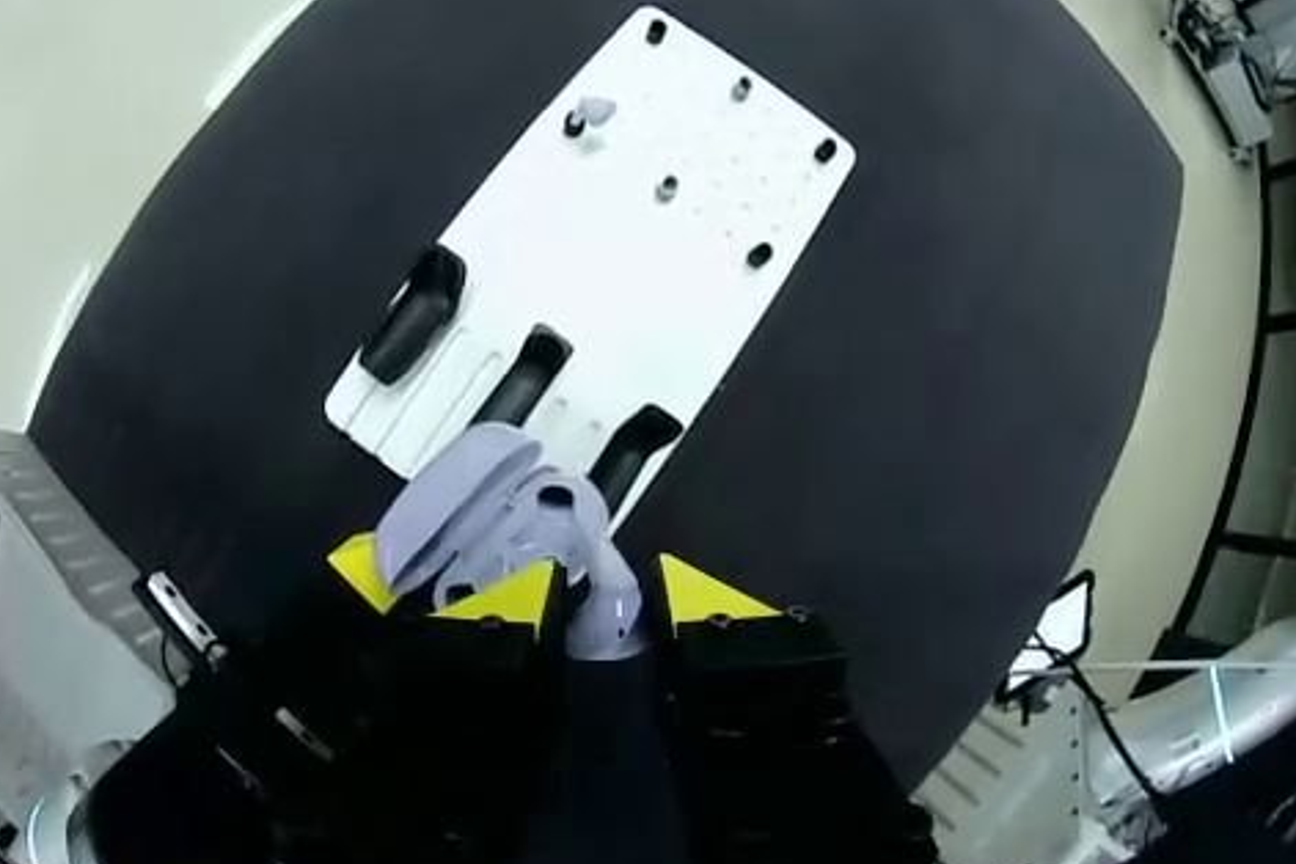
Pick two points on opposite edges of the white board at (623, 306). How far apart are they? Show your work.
Physical size ≈ 15.9 cm
Edge pixels: (474, 195), (721, 380)
Size in pixels = √((721 - 474)² + (380 - 195)²) = 309 px
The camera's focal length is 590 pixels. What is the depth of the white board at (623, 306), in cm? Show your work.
Distance = focal length · physical size / size in pixels = 590 · 15.9 / 309 = 30.4 cm
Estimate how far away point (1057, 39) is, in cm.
37.4
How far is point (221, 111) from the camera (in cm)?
27.7
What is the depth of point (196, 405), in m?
0.263
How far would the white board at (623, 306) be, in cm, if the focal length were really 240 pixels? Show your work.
Distance = focal length · physical size / size in pixels = 240 · 15.9 / 309 = 12.3 cm
